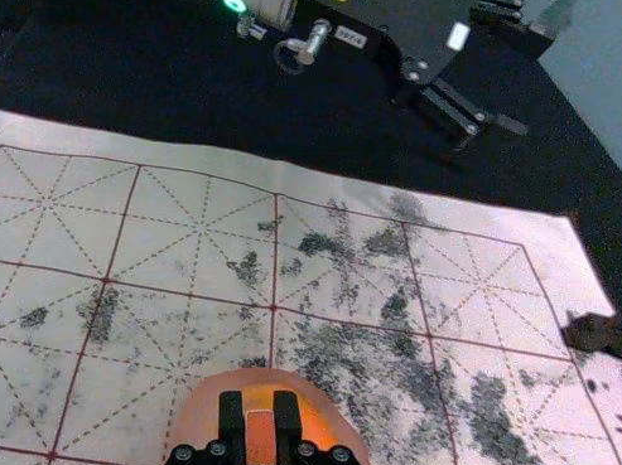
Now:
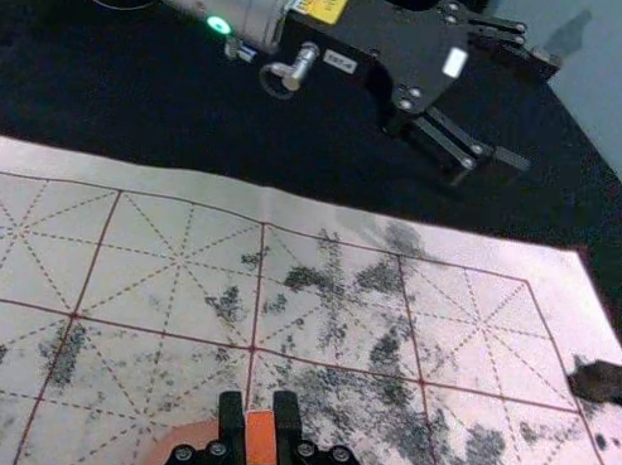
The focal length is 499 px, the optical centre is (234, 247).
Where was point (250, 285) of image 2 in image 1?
[267, 250]
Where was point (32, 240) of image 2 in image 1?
[60, 211]
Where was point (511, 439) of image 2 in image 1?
[511, 384]
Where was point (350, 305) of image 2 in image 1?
[360, 268]
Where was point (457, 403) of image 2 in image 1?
[462, 354]
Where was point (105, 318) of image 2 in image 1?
[135, 282]
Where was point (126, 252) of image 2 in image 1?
[150, 222]
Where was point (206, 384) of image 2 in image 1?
[232, 340]
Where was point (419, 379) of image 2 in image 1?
[427, 333]
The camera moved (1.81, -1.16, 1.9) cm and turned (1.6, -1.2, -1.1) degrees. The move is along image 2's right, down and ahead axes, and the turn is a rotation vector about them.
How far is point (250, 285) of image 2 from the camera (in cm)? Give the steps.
In image 1: (267, 250)
Lens distortion: small
With the camera's turn undone = (267, 250) rotated by (-1.6, 1.2, 1.1) degrees = (277, 265)
Parallax in x = 277 - 250 = 27 px
Pixels from centre = 277 - 234 = 43 px
Depth = (focal length * move right - pixels from centre * move ahead) / parallax = (499 * 1.81 - 43 * 1.9) / 27 = (903.19 - 81.7) / 27 = 821.49 / 27 = 30.4 cm
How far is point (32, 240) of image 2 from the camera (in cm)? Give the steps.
In image 1: (60, 211)
Lens distortion: small
With the camera's turn undone = (60, 211) rotated by (-1.6, 1.2, 1.1) degrees = (73, 222)
Parallax in x = 73 - 32 = 41 px
Pixels from centre = 73 - 234 = -161 px
Depth = (focal length * move right - pixels from centre * move ahead) / parallax = (499 * 1.81 - (-161) * 1.9) / 41 = (903.19 - (-305.9)) / 41 = 1209.09 / 41 = 29.5 cm
